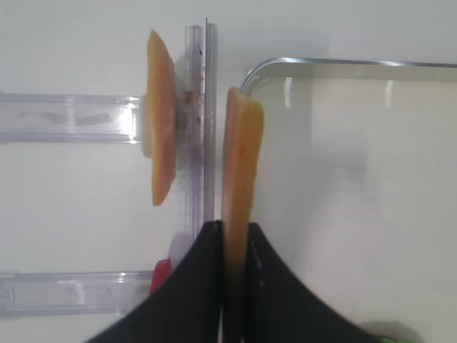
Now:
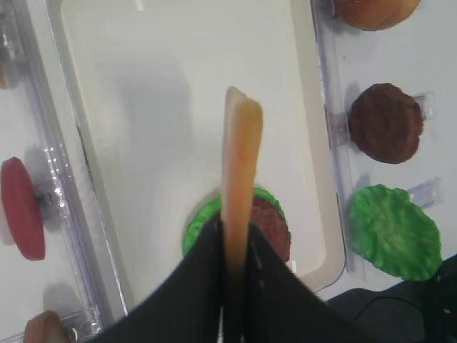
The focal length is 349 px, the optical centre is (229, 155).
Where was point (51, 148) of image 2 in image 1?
hidden
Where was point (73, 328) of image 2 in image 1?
out of view
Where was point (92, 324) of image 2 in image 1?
out of view
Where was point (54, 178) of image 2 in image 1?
hidden
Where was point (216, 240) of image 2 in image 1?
on the gripper
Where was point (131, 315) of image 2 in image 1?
on the gripper
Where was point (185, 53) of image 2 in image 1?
[378, 164]
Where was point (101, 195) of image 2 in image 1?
hidden
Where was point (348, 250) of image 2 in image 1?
out of view
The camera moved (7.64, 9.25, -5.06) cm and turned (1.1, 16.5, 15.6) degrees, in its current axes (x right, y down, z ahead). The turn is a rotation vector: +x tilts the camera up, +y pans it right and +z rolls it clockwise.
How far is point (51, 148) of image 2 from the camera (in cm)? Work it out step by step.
Same point in image 1: hidden, so can't triangulate
Estimated depth ≈ 30.9 cm
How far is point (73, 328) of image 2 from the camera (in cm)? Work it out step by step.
Same point in image 1: out of view, so can't triangulate
Estimated depth ≈ 32.7 cm
